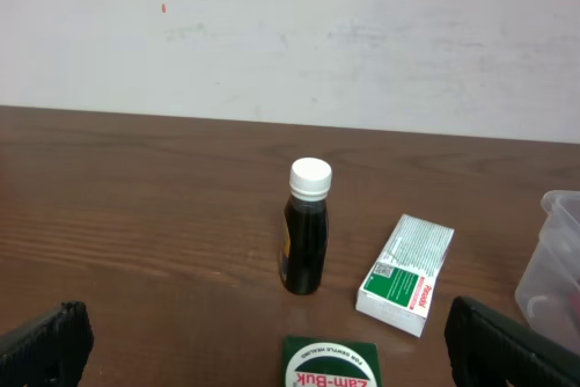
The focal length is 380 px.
Operator: Is the container @ [572, 289] neither right of the centre nor in the exact middle of the photo?
Robot: no
Operator: Measured horizontally, which side edge of the photo is a longer distance from the container @ [572, 289]: left or right?
Robot: left
